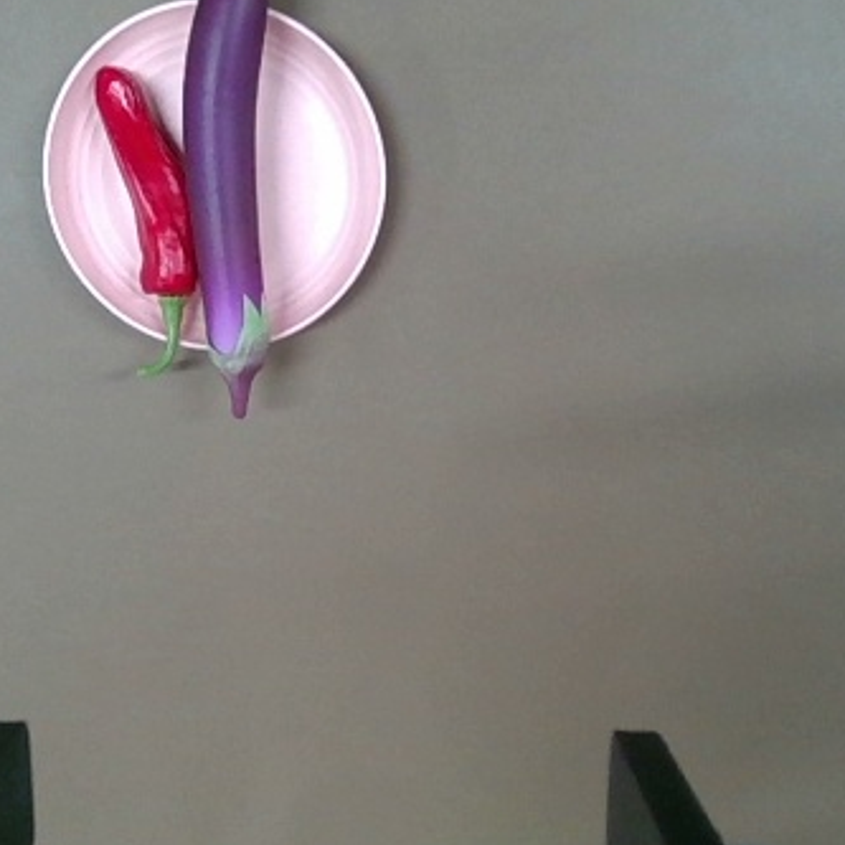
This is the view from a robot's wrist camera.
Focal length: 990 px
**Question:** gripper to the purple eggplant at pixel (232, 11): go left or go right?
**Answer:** left

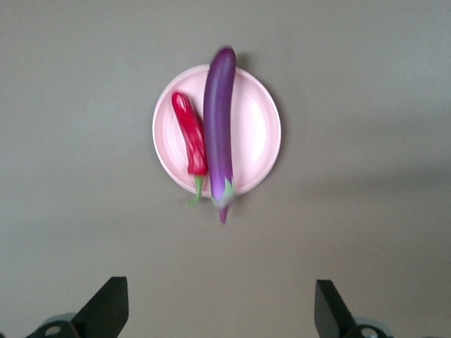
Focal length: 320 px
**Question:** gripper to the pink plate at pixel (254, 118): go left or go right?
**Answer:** right

